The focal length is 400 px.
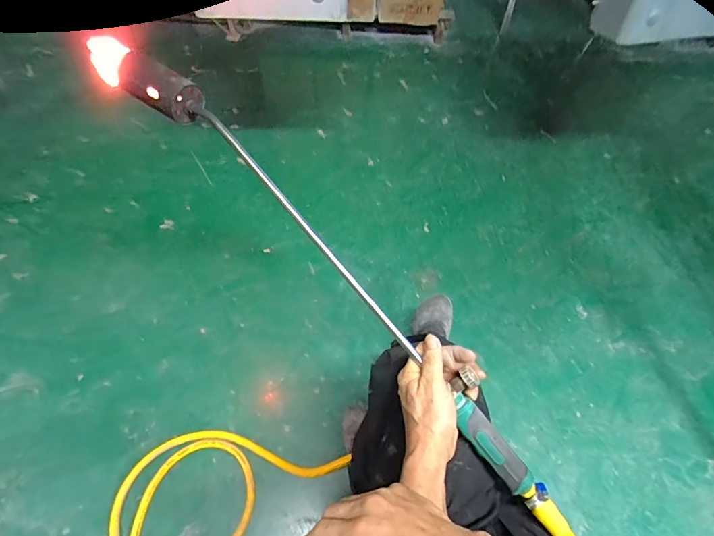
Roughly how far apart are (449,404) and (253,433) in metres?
0.741

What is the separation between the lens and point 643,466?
1007 millimetres

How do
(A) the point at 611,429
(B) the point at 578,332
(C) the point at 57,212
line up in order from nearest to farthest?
1. (A) the point at 611,429
2. (B) the point at 578,332
3. (C) the point at 57,212

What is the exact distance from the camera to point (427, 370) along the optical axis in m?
0.422

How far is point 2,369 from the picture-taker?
1.043m

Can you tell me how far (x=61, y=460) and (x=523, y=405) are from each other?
1.143m

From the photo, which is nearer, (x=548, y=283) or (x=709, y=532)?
(x=709, y=532)

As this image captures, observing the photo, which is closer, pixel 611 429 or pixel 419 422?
pixel 419 422

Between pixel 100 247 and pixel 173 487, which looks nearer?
pixel 173 487

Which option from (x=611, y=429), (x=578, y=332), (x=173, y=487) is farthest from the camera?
(x=578, y=332)

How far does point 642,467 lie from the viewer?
1005 millimetres

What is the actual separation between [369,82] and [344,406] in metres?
1.548

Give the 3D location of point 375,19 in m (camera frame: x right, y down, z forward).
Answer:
(0.087, -1.168, 1.892)

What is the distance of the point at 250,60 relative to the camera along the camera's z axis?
1937 millimetres

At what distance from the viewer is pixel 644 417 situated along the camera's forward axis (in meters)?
1.064

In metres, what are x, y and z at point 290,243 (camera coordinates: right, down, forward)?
(-0.217, -0.081, 1.317)

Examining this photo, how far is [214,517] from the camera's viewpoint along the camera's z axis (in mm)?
903

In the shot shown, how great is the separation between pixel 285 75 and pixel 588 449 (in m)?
1.973

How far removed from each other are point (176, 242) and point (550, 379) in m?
1.187

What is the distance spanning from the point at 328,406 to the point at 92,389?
0.601 m

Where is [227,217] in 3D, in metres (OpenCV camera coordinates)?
(-0.435, -0.168, 1.348)

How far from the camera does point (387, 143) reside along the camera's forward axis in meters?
1.517

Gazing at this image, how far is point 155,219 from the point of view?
134.6 centimetres
